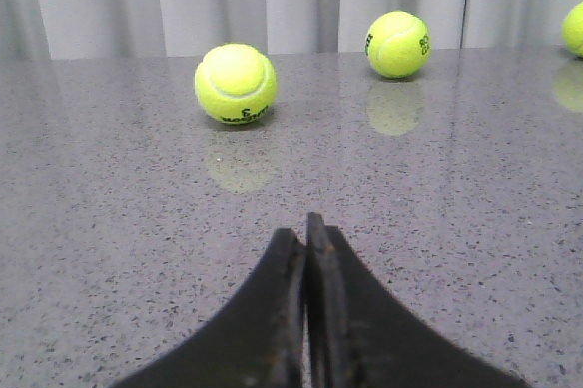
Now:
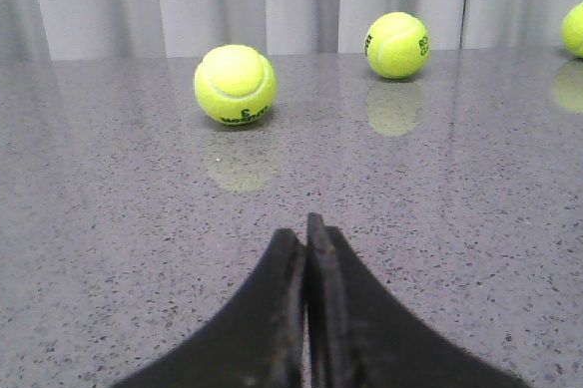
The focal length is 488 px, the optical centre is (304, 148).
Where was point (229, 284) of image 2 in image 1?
[229, 284]
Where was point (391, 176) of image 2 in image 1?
[392, 175]
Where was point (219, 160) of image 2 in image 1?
[219, 159]
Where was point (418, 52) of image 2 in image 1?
[419, 51]
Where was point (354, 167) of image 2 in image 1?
[355, 166]
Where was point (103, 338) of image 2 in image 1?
[103, 339]
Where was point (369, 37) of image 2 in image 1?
[370, 36]
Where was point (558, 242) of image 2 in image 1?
[560, 242]
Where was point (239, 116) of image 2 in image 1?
[239, 115]
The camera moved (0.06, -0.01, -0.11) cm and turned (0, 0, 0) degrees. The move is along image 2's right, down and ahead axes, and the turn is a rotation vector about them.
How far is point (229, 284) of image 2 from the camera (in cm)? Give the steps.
Match in image 1: (229, 284)
Lens distortion: small
Without the rotation = (229, 284) rotated by (0, 0, 0) degrees = (229, 284)
Parallax in x = 229 - 229 = 0 px, too small to triangulate
Depth ~ 23.3 cm
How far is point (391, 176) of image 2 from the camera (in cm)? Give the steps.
Match in image 1: (392, 175)
Lens distortion: small
Without the rotation = (392, 175) rotated by (0, 0, 0) degrees = (392, 175)
Parallax in x = 392 - 391 = 1 px, too small to triangulate
Depth ~ 32.2 cm
